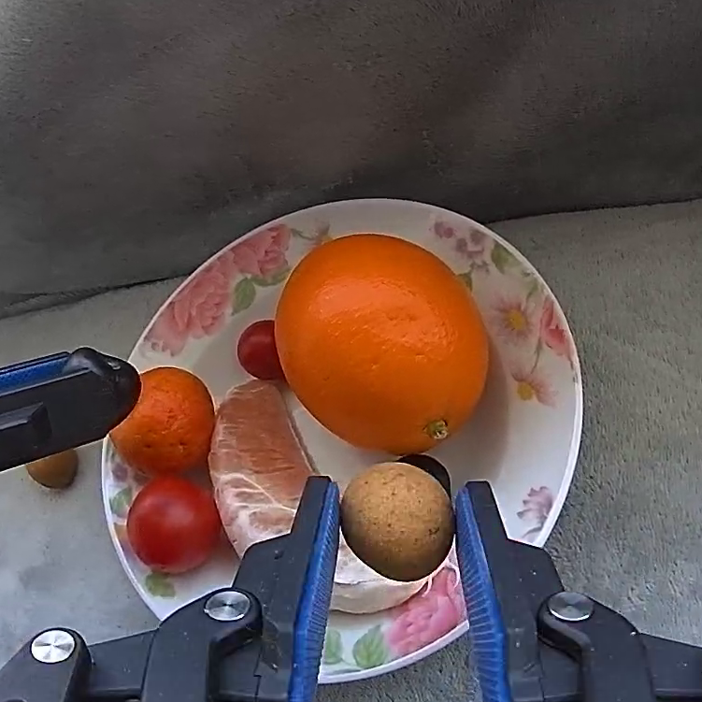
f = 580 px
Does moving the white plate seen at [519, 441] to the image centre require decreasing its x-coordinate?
yes

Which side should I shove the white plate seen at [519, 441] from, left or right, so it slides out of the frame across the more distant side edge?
right

